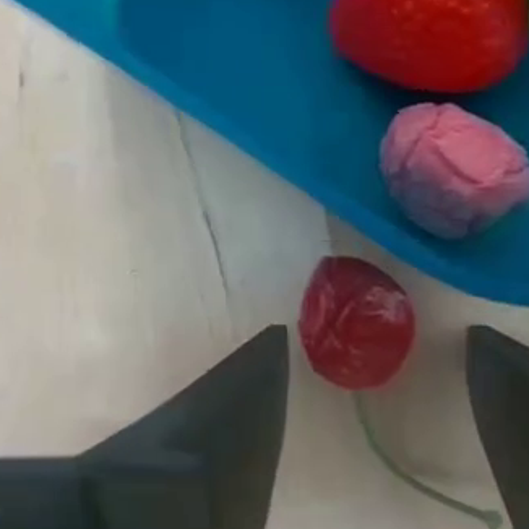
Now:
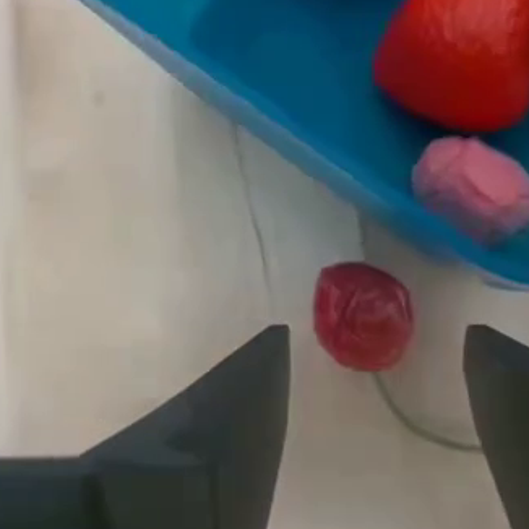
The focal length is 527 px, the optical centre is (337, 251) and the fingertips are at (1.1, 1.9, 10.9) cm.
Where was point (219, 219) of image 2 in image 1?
[167, 217]
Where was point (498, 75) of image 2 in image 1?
[475, 24]
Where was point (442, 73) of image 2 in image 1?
[407, 29]
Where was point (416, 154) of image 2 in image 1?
[384, 126]
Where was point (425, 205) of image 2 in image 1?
[394, 191]
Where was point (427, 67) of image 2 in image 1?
[389, 22]
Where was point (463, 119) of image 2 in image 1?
[436, 81]
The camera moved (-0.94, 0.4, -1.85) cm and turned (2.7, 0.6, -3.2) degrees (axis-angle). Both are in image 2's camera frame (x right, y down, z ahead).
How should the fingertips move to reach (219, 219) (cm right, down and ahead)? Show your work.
In image 1: (167, 217)
Lens distortion: small
Corrected for the turn = (167, 217) rotated by (-2.7, -0.6, 3.2) degrees = (163, 232)
Disparity in x = 163 − 219 = -56 px
Pixels from centre = 163 − 337 = -174 px
Depth = (focal length × move right − pixels from centre × move ahead) ÷ disparity = (527 × (-0.94) − (-174) × (-1.85)) ÷ (-56) = (-495.38 − 321.9) ÷ (-56) = -817.28 ÷ (-56) = 14.6 cm
Right of the camera = (x − centre x) × depth ÷ focal length = (219 − 337) × 14.6 ÷ 527 = -3.3 cm
Down from the camera = (y − centre y) × depth ÷ focal length = (219 − 251) × 14.6 ÷ 527 = -0.9 cm
From the fingertips = (right, down, depth) − fingertips = (-3.3, -0.9, 14.6) − (1.1, 1.9, 10.9) = (-4.4, -2.8, 3.7) cm
Would closing now pinch that exact spot? no
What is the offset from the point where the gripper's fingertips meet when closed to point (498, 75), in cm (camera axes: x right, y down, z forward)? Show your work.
In image 1: (475, 24)
Lens distortion: small
Corrected for the turn = (475, 24) rotated by (-2.7, -0.6, 3.2) degrees = (478, 61)
Disparity in x = 478 − 498 = -20 px
Pixels from centre = 478 − 337 = 141 px
Depth = (focal length × move right − pixels from centre × move ahead) ÷ disparity = (527 × (-0.94) − 141 × (-1.85)) ÷ (-20) = (-495.38 − (-260.85)) ÷ (-20) = -234.53 ÷ (-20) = 11.7 cm
Right of the camera = (x − centre x) × depth ÷ focal length = (498 − 337) × 11.7 ÷ 527 = 3.6 cm
Down from the camera = (y − centre y) × depth ÷ focal length = (75 − 251) × 11.7 ÷ 527 = -3.9 cm
From the fingertips = (right, down, depth) − fingertips = (3.6, -3.9, 11.7) − (1.1, 1.9, 10.9) = (2.5, -5.8, 0.8) cm
Would closing now pinch that exact spot? no
